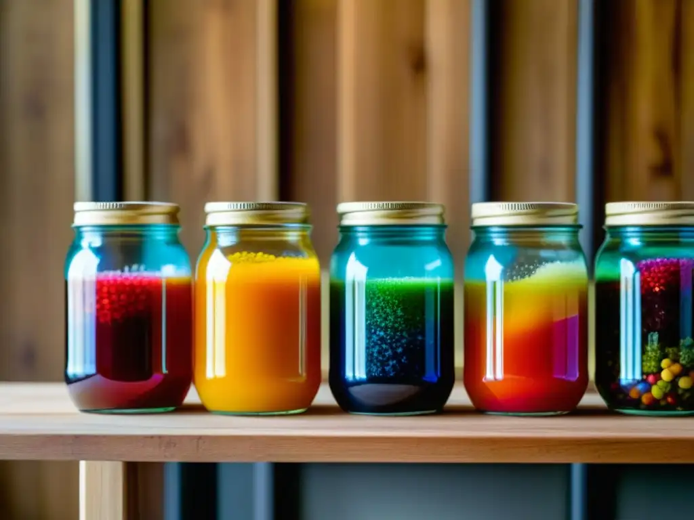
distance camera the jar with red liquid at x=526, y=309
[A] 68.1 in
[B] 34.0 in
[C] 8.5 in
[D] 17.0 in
[B] 34.0 in
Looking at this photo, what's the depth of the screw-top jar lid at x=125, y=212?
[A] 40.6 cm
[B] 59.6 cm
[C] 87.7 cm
[C] 87.7 cm
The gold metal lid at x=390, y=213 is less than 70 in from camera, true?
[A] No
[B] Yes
[B] Yes
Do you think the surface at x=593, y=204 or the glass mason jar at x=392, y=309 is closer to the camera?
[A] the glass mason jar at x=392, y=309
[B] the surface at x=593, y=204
[A] the glass mason jar at x=392, y=309
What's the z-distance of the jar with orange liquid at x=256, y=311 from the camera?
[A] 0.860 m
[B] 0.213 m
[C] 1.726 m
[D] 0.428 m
[A] 0.860 m
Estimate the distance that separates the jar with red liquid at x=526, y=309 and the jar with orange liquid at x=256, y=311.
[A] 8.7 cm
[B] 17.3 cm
[B] 17.3 cm
